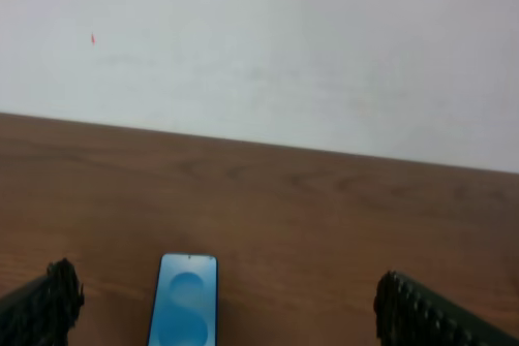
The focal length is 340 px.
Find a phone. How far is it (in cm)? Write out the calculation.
Position in the image: (182, 324)
Edges: (154, 304), (216, 305)
Size in pixels = √((216 − 154)² + (305 − 304)²) = 62 px
Physical size ≈ 7.3 cm
Distance = focal length × physical size ÷ size in pixels = 340 × 7.3 ÷ 62 = 40.0 cm
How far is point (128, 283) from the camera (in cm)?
41.5
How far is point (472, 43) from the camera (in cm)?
55.5
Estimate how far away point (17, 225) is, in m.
0.46
